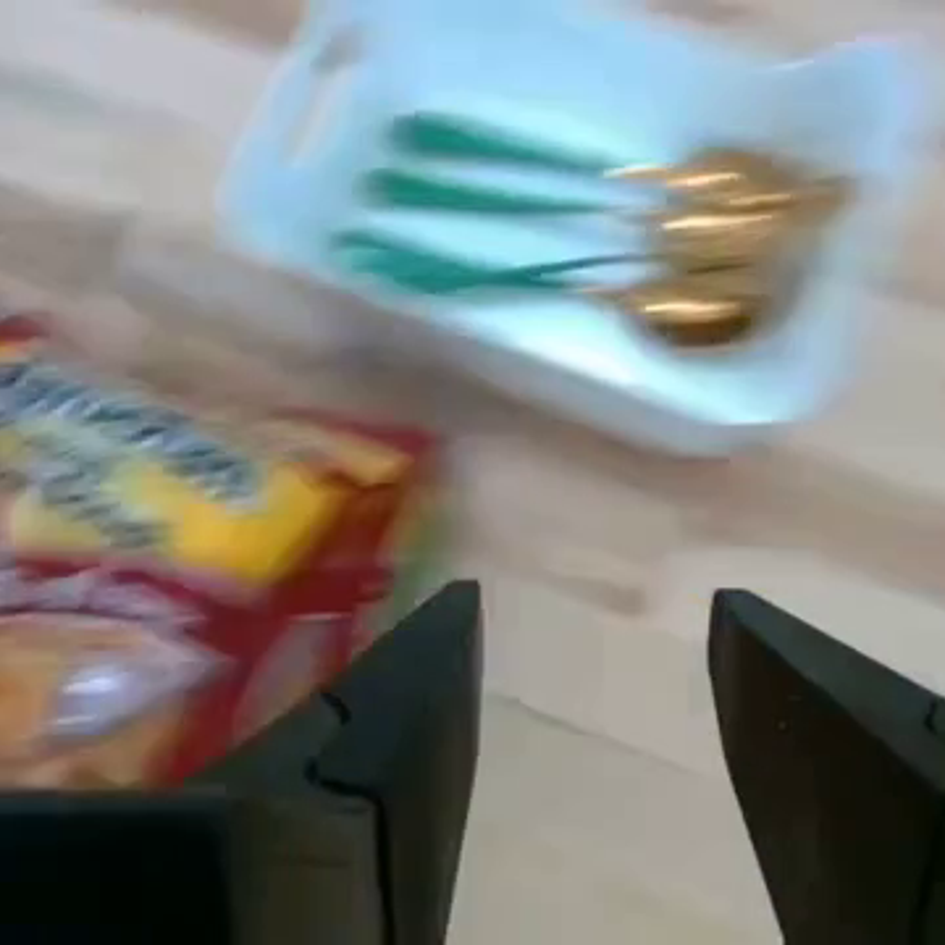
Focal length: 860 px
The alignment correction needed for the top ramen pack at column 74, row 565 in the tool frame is 11.7 cm left and 3.5 cm down.
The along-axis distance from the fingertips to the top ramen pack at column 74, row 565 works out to 8.6 cm.
